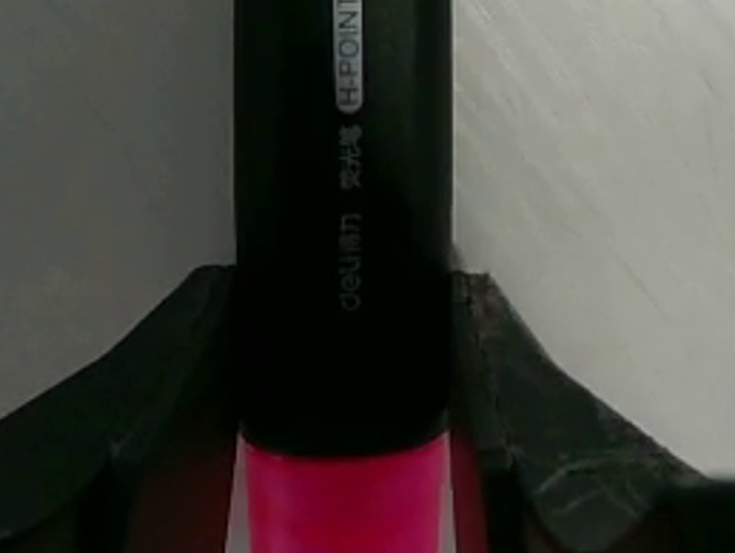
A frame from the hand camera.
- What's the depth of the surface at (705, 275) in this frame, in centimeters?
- 15.8 centimeters, roughly.
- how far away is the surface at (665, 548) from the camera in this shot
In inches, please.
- Looks like 1.6 inches.
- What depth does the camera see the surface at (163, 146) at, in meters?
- The camera is 0.147 meters from the surface at (163, 146).
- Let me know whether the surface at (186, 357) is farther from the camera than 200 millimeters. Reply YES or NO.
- NO.
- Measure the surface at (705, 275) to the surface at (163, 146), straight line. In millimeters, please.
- 77 millimeters
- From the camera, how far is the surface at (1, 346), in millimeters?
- That's 160 millimeters.
